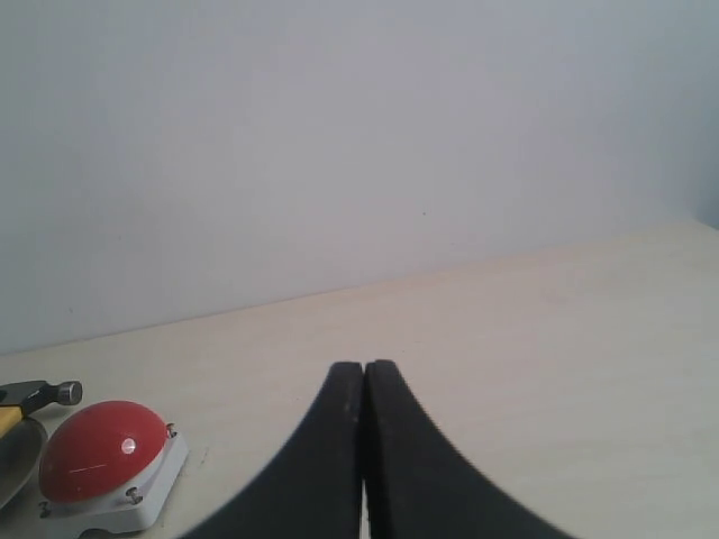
[request] How much extra depth does the spot at [19, 331] have over the spot at [455, 301]?
[reply] Approximately 103mm.
[request] How far from the camera would you say the spot at [215, 422] is?
[reply] Approximately 513mm.
[request] Hey, which is nearer the camera, the spot at [428, 469] or the spot at [661, 368]?
[reply] The spot at [428, 469].
[request] Depth-wise, the spot at [129, 163] or the spot at [561, 417]: which comes first?
[reply] The spot at [561, 417].
[request] Please compute the straight-line distance between the spot at [129, 163] and the spot at [428, 469].
[reply] Approximately 658mm.
[request] Next, the distance between the spot at [215, 422] and the spot at [561, 417].
[reply] Approximately 302mm.
